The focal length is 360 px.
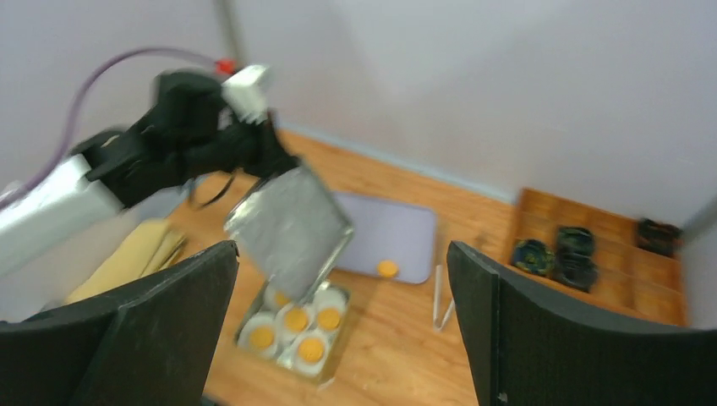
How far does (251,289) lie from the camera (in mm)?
794

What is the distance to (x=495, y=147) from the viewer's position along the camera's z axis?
894 millimetres

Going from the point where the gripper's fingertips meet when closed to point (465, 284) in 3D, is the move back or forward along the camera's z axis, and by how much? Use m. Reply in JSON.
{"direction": "back", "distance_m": 0.023}

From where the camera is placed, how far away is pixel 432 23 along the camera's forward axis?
29.32 inches

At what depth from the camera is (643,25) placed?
60.5 centimetres

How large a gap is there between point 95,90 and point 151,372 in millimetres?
821

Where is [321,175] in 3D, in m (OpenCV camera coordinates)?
(-0.093, -0.071, 1.011)

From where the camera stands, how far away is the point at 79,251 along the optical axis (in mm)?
786

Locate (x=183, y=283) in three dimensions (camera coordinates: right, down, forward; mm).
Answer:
(-49, 24, 104)

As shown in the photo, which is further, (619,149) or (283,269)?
(619,149)

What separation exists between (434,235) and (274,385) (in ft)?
1.552

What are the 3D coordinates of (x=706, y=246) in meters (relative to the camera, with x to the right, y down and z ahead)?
(0.723, 0.094, 0.742)

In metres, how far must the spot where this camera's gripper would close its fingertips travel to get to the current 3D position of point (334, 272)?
0.685

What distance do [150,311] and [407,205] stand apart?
2.843 feet

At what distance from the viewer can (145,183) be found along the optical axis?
15.37 inches

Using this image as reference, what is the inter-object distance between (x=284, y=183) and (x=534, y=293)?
51.1cm

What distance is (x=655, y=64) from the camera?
63.6 centimetres

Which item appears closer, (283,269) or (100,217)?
(100,217)

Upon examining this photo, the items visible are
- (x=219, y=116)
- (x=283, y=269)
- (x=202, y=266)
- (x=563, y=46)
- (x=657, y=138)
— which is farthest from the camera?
(x=657, y=138)

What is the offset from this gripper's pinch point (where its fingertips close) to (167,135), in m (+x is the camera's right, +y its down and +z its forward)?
(-0.197, -0.090, 0.244)

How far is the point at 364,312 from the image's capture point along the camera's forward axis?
75.9cm

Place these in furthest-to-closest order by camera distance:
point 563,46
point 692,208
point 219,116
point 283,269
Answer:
point 692,208
point 563,46
point 283,269
point 219,116

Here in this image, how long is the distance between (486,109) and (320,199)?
0.464 meters

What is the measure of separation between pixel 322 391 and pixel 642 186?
81.2 centimetres

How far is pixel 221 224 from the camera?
35.67 inches

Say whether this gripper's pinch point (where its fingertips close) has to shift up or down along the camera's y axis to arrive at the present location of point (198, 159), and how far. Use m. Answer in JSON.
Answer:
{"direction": "up", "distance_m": 0.068}
